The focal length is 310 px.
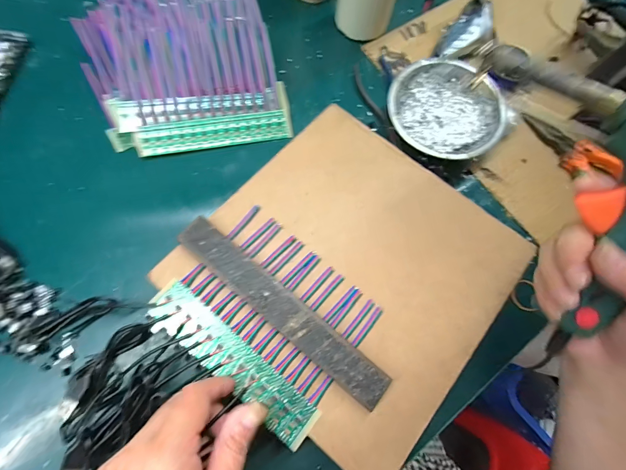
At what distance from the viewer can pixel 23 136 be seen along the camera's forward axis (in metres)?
0.338

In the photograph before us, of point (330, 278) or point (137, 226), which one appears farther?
point (137, 226)

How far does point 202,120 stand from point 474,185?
0.318m

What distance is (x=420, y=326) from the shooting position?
27.5cm

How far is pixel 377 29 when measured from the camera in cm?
40.3

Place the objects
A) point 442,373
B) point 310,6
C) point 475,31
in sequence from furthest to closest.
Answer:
point 310,6 → point 475,31 → point 442,373

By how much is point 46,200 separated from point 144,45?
18.8 centimetres

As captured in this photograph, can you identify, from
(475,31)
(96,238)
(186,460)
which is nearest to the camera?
(186,460)

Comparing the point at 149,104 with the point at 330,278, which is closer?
the point at 330,278

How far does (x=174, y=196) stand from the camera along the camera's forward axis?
330 millimetres

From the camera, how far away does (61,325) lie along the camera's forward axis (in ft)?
0.879

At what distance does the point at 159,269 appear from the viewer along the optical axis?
27.3 centimetres

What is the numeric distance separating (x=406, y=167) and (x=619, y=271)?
0.188 meters

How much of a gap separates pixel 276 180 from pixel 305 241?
0.067 meters

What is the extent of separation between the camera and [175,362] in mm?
250

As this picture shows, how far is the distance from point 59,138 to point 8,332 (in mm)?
201

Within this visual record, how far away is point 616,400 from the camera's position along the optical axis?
8.60 inches

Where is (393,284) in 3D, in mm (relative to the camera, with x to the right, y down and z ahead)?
(74, 45, 288)

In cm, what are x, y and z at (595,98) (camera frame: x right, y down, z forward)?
(16.8, -8.1, 18.6)

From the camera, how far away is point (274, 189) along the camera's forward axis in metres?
0.305

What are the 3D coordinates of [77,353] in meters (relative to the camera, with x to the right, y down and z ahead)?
(-0.209, 0.105, 0.279)

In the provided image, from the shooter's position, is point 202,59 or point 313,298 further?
point 202,59

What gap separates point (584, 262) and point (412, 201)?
0.147 m
